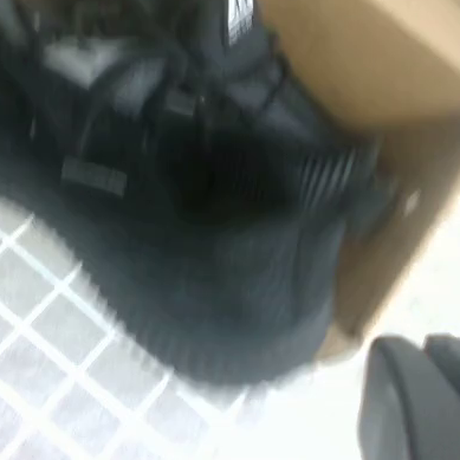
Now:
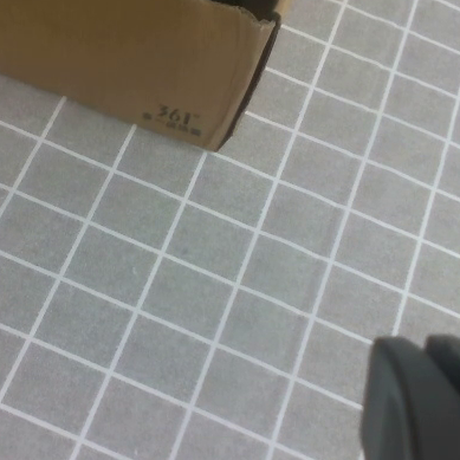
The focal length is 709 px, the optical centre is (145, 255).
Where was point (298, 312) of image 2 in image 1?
out of view
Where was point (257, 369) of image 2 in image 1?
out of view
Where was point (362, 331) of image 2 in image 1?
out of view
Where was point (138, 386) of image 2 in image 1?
out of view
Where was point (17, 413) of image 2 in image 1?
out of view
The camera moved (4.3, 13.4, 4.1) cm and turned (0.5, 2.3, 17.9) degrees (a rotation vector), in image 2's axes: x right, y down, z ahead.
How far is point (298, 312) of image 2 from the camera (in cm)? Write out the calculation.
Match in image 1: out of view, so can't triangulate
Depth by eye: about 41.8 cm
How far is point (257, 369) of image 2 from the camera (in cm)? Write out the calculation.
Match in image 1: out of view, so can't triangulate
Depth by eye: about 40.1 cm
